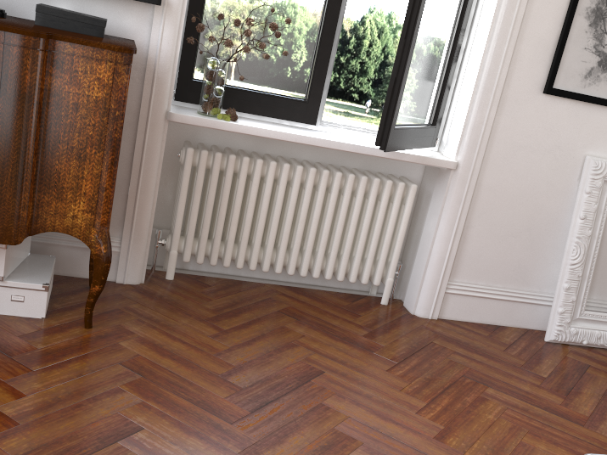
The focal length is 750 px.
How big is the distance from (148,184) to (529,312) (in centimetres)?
234

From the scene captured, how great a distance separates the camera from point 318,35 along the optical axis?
13.1 ft

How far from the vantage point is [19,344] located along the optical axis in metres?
2.97

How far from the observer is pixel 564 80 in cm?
406

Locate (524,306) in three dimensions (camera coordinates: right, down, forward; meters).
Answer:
(1.30, 0.47, 4.44)

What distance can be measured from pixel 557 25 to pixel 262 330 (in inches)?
86.0

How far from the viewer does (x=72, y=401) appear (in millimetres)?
2633

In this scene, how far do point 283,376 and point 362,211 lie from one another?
135 cm

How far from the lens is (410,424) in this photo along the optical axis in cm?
302

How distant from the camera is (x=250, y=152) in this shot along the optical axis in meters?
4.20

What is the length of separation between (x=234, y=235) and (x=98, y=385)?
4.70ft

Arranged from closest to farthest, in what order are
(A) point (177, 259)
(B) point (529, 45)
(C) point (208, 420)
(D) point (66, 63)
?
1. (C) point (208, 420)
2. (D) point (66, 63)
3. (B) point (529, 45)
4. (A) point (177, 259)

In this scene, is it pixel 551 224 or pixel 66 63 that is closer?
pixel 66 63

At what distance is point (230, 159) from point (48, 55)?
1241mm

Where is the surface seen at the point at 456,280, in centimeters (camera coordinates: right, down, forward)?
(87, 30, 430)

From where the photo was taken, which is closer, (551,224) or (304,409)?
(304,409)

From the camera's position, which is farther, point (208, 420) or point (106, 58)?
point (106, 58)

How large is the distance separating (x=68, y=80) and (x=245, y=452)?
1.56 metres

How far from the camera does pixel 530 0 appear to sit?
12.8 feet

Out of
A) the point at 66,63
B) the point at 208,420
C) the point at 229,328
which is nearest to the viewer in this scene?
the point at 208,420

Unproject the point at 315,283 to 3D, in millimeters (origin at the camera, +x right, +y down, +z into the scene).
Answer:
(71, 339, 4499)

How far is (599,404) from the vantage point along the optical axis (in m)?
3.62

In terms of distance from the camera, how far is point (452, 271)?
14.0 ft
